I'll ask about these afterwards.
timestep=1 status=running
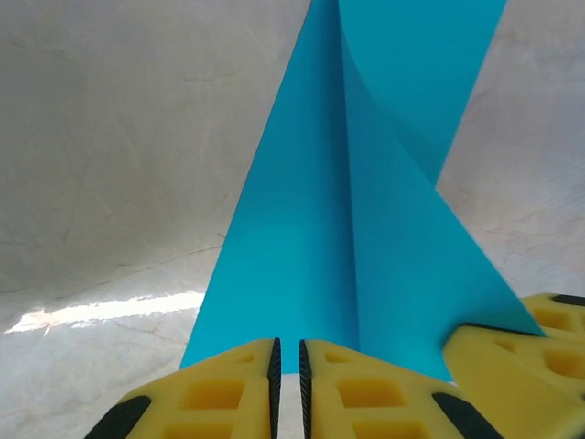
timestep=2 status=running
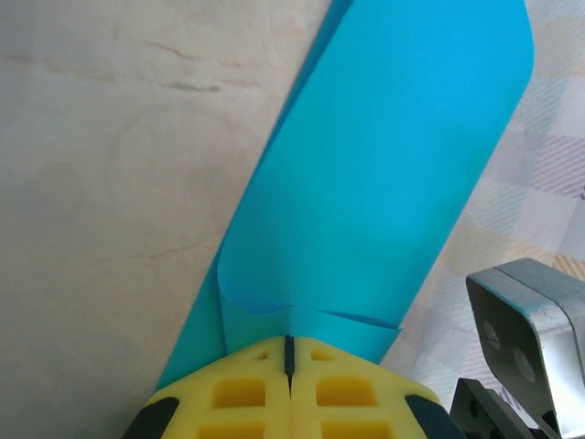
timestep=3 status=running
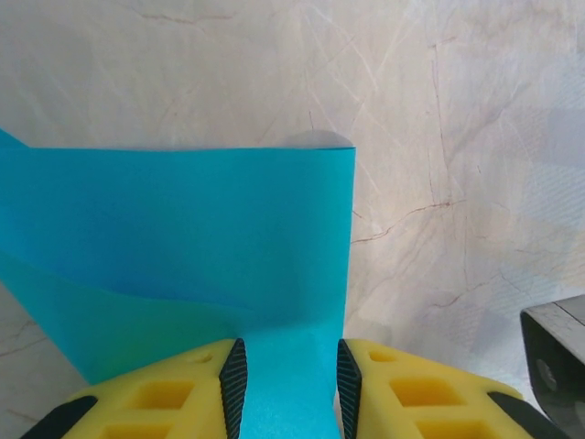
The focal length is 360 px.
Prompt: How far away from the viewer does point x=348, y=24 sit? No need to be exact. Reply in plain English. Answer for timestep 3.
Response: Approximately 9cm.

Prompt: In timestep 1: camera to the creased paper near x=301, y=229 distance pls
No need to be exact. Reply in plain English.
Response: The creased paper near x=301, y=229 sits about 14cm away.

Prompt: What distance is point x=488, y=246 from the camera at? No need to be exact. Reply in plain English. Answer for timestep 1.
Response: Around 24cm.

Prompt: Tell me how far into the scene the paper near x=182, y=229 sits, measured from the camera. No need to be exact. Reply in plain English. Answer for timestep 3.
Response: I'd estimate 7cm.

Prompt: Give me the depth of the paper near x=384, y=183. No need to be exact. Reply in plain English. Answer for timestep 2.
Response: The paper near x=384, y=183 sits about 10cm away.

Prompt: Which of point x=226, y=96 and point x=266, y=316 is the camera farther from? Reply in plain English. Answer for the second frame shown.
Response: That's point x=266, y=316.

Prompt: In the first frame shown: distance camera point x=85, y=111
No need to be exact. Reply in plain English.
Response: Somewhere near 9cm.

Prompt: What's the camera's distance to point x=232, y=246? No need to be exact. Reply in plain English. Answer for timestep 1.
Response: About 13cm.

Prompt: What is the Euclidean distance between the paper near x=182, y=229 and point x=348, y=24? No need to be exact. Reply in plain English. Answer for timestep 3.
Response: Estimated: 6cm.

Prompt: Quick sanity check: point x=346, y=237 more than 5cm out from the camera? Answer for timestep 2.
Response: yes

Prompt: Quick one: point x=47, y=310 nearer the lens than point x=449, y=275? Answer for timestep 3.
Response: yes

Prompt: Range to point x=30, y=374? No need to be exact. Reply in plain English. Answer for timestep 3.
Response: Roughly 6cm.

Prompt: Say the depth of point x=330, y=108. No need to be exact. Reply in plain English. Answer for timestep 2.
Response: 8cm.

